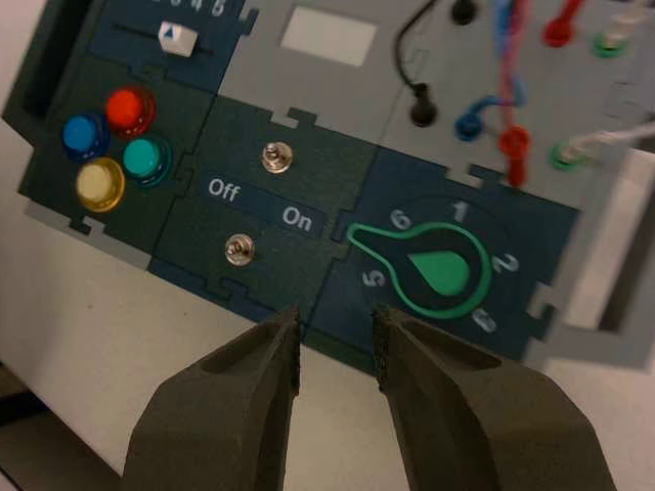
Compute the depth of pixel (483, 297) in camera coordinates.
=> ~20.4 centimetres
Compute the depth of pixel (55, 219) in camera coordinates.
=> ~25.9 centimetres
Compute the depth of pixel (505, 233) in camera coordinates.
=> ~20.5 centimetres
Compute the depth of pixel (350, 357) in camera coordinates.
=> ~21.5 centimetres
Compute the depth of pixel (326, 131) in camera coordinates.
=> ~22.8 centimetres
Compute the depth of pixel (214, 443) in camera coordinates.
=> ~6.9 centimetres
How far is pixel (474, 144) from me, looking through this camera?
=> ~21.2 centimetres
What's the as-the-crow-flies distance from pixel (214, 443) to pixel (505, 233)?
=> ~17.4 centimetres
